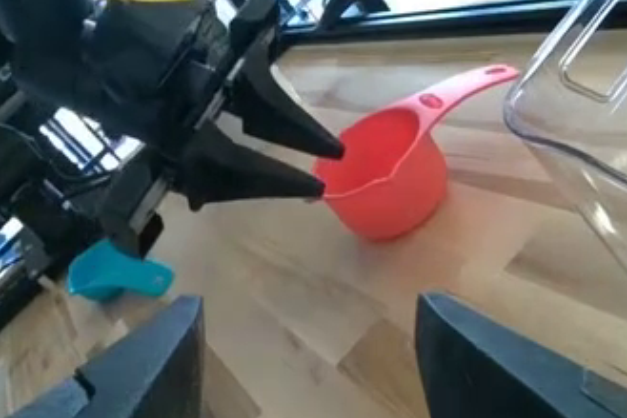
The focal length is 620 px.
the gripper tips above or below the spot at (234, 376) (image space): Above.
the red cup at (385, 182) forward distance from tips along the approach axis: 0.236 m.
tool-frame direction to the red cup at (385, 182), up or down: Down.
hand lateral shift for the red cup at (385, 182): 0.060 m to the right.
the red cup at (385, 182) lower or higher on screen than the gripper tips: Higher.
